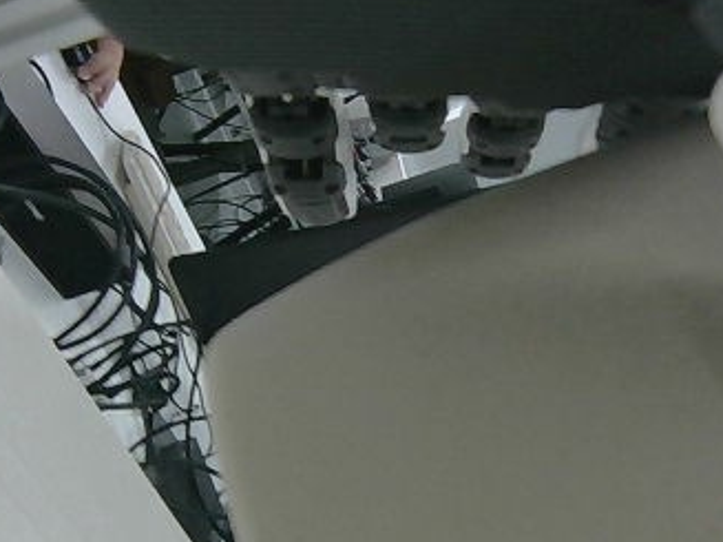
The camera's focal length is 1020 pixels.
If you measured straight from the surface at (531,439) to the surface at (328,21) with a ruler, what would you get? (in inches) 2.1 inches
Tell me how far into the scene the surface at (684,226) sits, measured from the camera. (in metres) 0.112 metres
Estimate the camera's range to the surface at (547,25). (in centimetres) 8.5 centimetres
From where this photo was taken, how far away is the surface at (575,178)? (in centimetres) 12.1 centimetres
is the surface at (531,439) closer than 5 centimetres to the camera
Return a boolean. false
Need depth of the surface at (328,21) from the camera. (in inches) 3.4 inches
